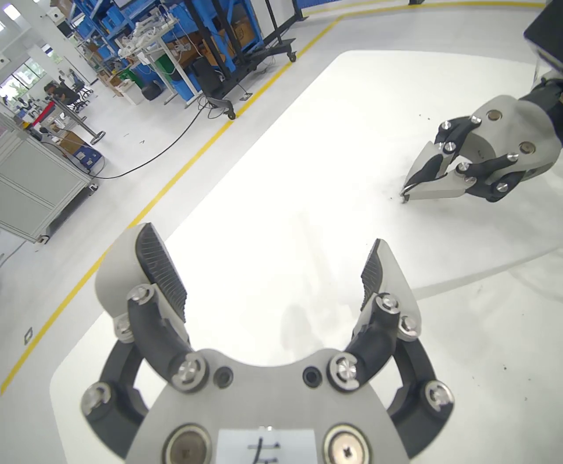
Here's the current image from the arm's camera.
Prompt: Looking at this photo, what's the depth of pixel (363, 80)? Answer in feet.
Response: 1.5 feet

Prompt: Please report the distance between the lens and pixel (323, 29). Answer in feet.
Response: 7.6 feet

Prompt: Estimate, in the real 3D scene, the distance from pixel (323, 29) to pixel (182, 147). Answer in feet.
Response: 7.1 feet

